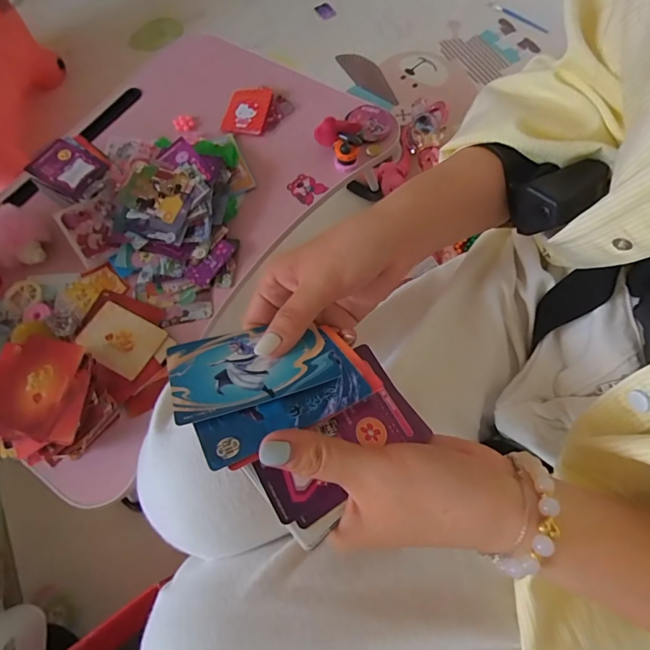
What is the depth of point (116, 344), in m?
0.451
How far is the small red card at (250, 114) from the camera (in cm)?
56.9
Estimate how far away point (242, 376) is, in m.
0.225
